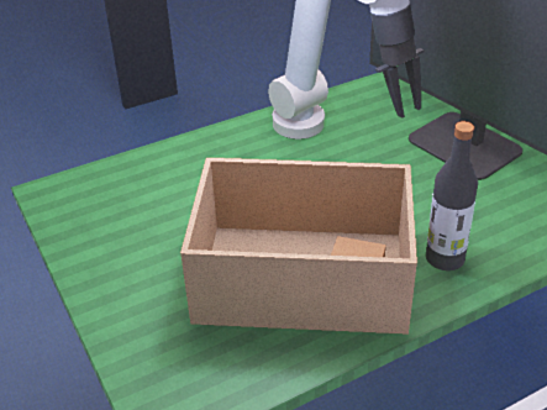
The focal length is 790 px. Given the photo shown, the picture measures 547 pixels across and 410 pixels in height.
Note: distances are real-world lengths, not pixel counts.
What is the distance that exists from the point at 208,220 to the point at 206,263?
19.1 centimetres

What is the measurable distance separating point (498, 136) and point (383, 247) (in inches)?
19.64

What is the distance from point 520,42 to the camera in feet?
5.005

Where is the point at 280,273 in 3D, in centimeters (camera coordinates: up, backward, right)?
(-11.2, -129.4, 1.2)

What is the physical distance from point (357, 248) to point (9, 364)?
1.316 meters

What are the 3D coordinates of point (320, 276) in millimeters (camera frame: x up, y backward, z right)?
(-116, -1289, 77)

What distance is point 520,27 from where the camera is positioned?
151.0 centimetres

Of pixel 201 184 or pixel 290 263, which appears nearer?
pixel 290 263

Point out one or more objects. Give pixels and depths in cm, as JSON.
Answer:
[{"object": "bottle", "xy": [452, 205], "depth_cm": 137.3}, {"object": "monitor", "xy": [510, 50], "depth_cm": 155.2}]

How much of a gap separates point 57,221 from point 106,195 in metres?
0.118

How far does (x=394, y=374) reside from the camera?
7.400ft

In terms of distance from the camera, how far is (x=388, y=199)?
1494 millimetres

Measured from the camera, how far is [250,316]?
136.8 centimetres

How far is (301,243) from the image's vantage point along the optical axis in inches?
60.60

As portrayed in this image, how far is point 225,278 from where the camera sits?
1313 millimetres

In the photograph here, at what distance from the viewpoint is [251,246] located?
5.047ft
